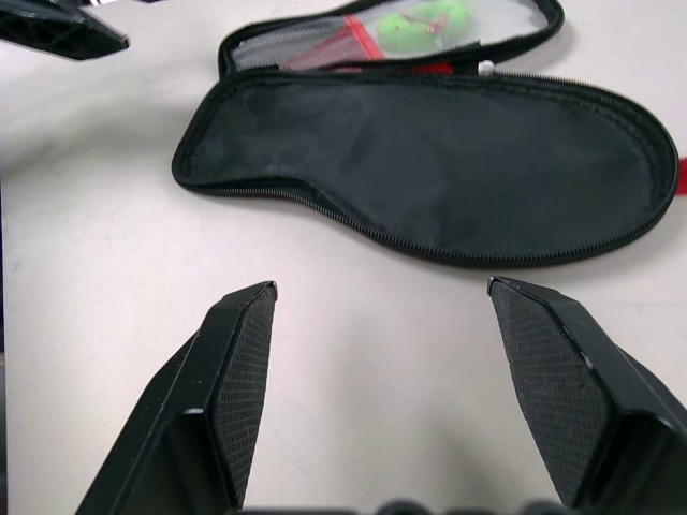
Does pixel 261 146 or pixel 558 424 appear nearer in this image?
pixel 558 424

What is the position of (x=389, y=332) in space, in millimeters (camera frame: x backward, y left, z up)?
(-165, -20, -29)

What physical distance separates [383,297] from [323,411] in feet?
0.178

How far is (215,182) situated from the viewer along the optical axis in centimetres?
22.8

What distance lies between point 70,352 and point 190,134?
14.2cm

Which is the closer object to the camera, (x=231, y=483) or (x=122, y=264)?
(x=231, y=483)

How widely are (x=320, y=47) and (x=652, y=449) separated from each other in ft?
1.073

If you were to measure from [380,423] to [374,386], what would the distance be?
0.013 m

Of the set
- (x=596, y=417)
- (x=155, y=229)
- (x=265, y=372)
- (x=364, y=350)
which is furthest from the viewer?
(x=155, y=229)

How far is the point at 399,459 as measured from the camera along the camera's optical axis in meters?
0.134

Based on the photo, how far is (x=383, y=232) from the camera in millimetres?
192

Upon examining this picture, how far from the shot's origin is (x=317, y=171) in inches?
8.74

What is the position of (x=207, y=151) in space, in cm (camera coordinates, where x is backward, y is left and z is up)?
(-25.2, 7.8, 6.3)

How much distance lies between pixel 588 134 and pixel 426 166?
89mm

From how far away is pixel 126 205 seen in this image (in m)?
0.240

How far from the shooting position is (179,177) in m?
0.235

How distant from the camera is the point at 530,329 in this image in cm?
8.1

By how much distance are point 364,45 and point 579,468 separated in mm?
314

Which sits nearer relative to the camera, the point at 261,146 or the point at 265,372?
the point at 265,372

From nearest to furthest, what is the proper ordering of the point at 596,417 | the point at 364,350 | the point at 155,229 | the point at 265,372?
the point at 596,417 < the point at 265,372 < the point at 364,350 < the point at 155,229

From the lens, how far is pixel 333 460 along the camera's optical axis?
0.454ft

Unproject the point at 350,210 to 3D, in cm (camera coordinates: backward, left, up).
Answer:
(-20.2, -0.6, 2.2)

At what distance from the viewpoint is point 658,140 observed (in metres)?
0.206
